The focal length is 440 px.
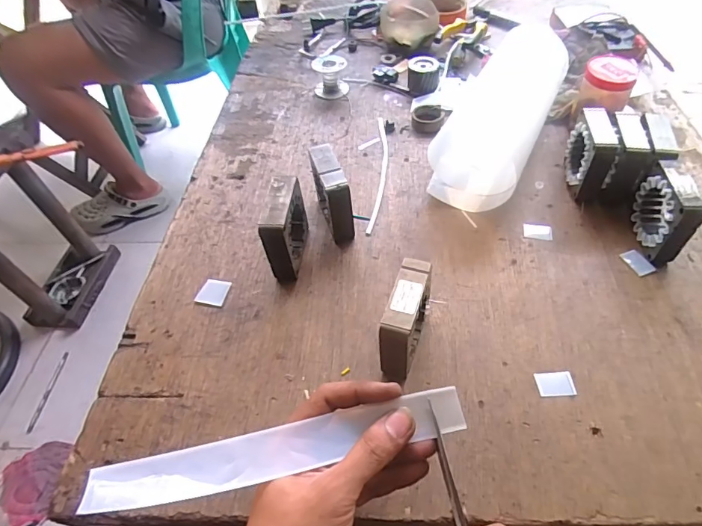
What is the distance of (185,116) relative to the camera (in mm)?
1797

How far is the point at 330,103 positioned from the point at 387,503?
0.518 metres

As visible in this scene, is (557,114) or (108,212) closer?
(557,114)

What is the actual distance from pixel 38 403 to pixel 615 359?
1.264 meters

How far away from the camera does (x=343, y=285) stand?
1.431 ft

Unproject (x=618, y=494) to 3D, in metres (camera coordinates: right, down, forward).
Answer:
(0.189, 0.164, 0.297)

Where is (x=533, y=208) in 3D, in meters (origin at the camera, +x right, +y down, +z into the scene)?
(0.205, -0.061, 0.479)

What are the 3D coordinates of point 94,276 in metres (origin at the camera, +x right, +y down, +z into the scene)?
(-0.711, 0.039, 1.299)

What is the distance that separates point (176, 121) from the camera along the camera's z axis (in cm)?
177.4

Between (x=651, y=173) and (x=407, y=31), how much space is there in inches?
17.53

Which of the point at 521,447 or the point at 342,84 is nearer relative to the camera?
the point at 521,447

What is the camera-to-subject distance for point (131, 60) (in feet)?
3.950

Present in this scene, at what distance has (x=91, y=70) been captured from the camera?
1.165 m

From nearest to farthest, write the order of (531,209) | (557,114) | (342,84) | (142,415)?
1. (142,415)
2. (531,209)
3. (557,114)
4. (342,84)

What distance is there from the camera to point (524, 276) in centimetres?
42.3

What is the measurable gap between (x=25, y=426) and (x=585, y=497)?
48.33 inches

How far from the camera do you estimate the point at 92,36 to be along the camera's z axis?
3.663ft

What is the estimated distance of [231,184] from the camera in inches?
21.29

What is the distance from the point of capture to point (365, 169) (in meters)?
0.540

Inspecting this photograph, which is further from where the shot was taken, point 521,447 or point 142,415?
point 142,415

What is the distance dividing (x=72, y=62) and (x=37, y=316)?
2.156ft

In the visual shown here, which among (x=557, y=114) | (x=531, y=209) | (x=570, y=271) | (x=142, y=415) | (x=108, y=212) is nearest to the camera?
(x=142, y=415)

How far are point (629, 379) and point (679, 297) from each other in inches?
4.36
